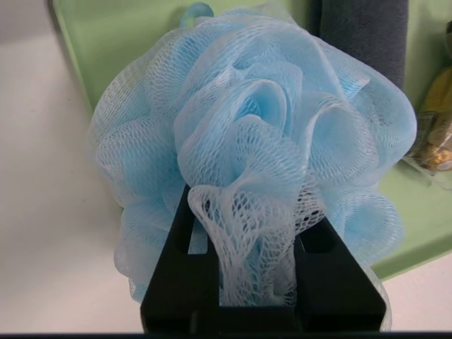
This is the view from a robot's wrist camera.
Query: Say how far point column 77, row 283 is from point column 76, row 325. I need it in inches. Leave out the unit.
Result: 1.1
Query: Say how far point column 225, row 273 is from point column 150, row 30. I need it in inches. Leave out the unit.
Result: 6.5
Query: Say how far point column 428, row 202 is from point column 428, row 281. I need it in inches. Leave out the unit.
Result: 2.5
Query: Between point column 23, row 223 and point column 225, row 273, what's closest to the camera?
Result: point column 225, row 273
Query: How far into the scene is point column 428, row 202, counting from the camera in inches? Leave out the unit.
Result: 9.7
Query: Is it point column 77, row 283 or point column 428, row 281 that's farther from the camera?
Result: point column 428, row 281
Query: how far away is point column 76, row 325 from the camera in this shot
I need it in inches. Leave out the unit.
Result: 7.5
